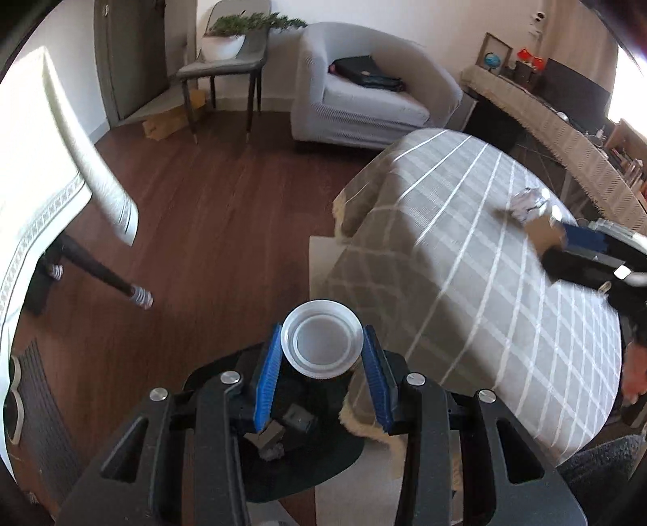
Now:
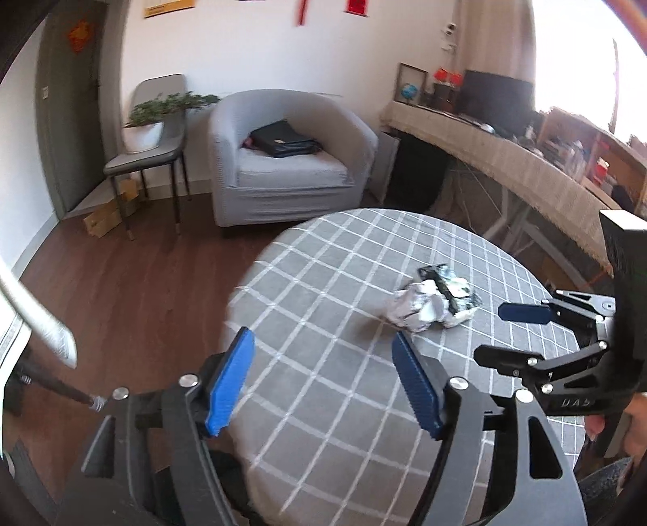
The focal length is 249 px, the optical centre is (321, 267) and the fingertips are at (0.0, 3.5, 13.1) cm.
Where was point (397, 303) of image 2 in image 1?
[523, 198]
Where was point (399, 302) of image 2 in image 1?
[524, 198]
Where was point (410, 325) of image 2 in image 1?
[528, 220]
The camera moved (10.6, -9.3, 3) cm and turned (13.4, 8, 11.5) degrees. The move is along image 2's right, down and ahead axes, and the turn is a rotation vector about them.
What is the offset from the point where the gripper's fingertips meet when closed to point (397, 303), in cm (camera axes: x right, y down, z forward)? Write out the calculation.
In image 1: (523, 198)
Lens distortion: too large to triangulate
Estimated depth ≈ 20.8 cm
Right of the camera ≈ 6.6 cm
Down from the camera ≈ 3.1 cm
From the fingertips = (right, down, depth) - fingertips = (6.6, 3.1, 20.8) - (0.0, 3.5, 13.1) = (6.6, -0.4, 7.7) cm
Would the fingertips close on that exact spot? no
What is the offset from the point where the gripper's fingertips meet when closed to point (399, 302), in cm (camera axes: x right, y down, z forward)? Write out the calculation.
In image 1: (524, 198)
Lens distortion: too large to triangulate
Estimated depth ≈ 20.6 cm
Right of the camera ≈ 6.7 cm
Down from the camera ≈ 3.0 cm
From the fingertips = (right, down, depth) - fingertips = (6.7, 3.0, 20.6) - (0.0, 3.5, 13.1) = (6.7, -0.5, 7.5) cm
Would the fingertips close on that exact spot? no
